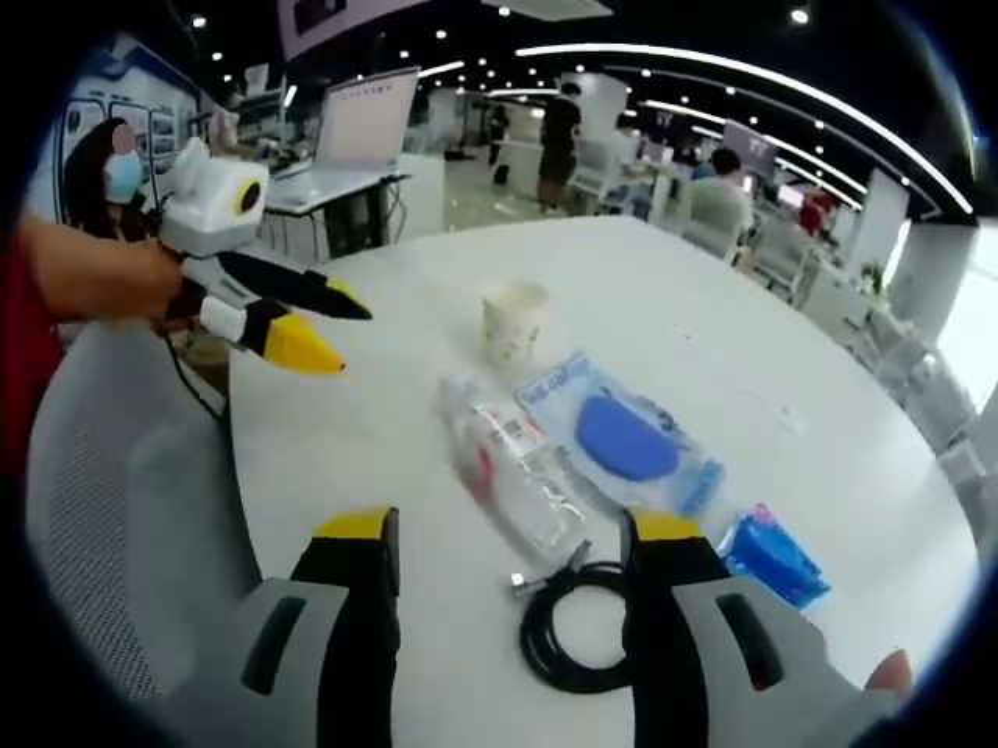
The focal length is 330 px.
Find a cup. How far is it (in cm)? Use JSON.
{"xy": [518, 318], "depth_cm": 31.8}
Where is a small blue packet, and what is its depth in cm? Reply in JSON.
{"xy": [760, 549], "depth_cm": 18.5}
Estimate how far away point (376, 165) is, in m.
0.56
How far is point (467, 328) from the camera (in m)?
0.42
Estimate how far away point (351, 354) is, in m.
0.36
